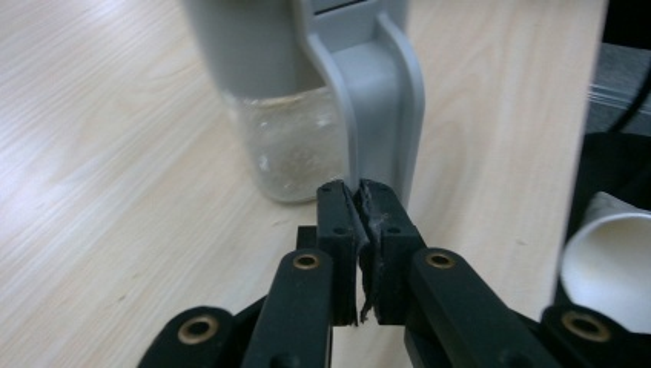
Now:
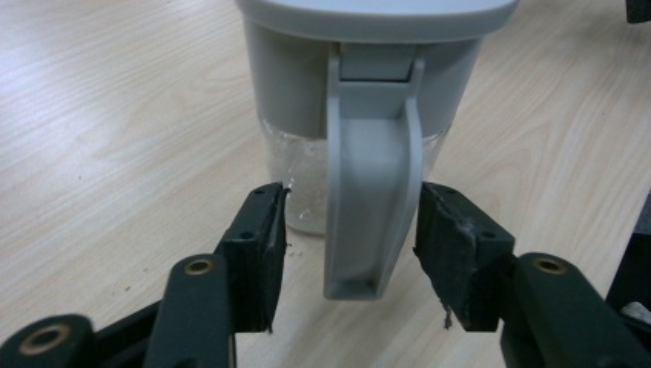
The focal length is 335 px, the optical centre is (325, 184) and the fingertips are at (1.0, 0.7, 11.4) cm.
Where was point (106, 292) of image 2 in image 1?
[101, 307]
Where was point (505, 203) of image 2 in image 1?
[467, 126]
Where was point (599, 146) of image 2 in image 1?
[539, 55]
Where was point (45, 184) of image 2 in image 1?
[4, 223]
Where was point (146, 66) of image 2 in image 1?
[80, 81]
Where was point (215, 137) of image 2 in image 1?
[173, 132]
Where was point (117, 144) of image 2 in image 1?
[71, 164]
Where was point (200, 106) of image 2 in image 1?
[149, 106]
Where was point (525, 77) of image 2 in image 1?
[459, 9]
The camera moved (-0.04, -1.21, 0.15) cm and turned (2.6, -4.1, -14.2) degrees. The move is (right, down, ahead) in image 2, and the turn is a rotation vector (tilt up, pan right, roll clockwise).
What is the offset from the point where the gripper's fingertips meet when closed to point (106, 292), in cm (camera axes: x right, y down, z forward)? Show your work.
In image 1: (101, 307)
Lens distortion: small
With the camera's turn undone = (101, 307) rotated by (-2.6, 4.1, 14.2) degrees = (107, 264)
Disparity in y = 264 − 292 = -28 px
Pixels from centre = 264 − 184 = 80 px
Depth = (focal length × move down − pixels from centre × move ahead) ÷ disparity = (335 × (-1.21) − 80 × 0.15) ÷ (-28) = (-405.35 − 12) ÷ (-28) = -417.35 ÷ (-28) = 14.9 cm
Right of the camera ≈ -9.9 cm
Down from the camera ≈ 4.9 cm
From the fingertips = (right, down, depth) − fingertips = (-9.9, 4.9, 14.9) − (1.0, 0.7, 11.4) = (-10.9, 4.2, 3.5) cm
Is that point where the fingertips would close? no
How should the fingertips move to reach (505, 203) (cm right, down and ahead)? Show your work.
In image 1: (467, 126)
Lens distortion: small
With the camera's turn undone = (467, 126) rotated by (-2.6, 4.1, 14.2) degrees = (504, 180)
Disparity in y = 180 − 203 = -23 px
Pixels from centre = 180 − 184 = -4 px
Depth = (focal length × move down − pixels from centre × move ahead) ÷ disparity = (335 × (-1.21) − (-4) × 0.15) ÷ (-23) = (-405.35 − (-0.6)) ÷ (-23) = -404.75 ÷ (-23) = 17.6 cm
Right of the camera = (x − centre x) × depth ÷ focal length = (505 − 325) × 17.6 ÷ 335 = 9.5 cm
Down from the camera = (y − centre y) × depth ÷ focal length = (203 − 184) × 17.6 ÷ 335 = 1.0 cm
From the fingertips = (right, down, depth) − fingertips = (9.5, 1.0, 17.6) − (1.0, 0.7, 11.4) = (8.5, 0.3, 6.2) cm
Is that point where the fingertips would close? no
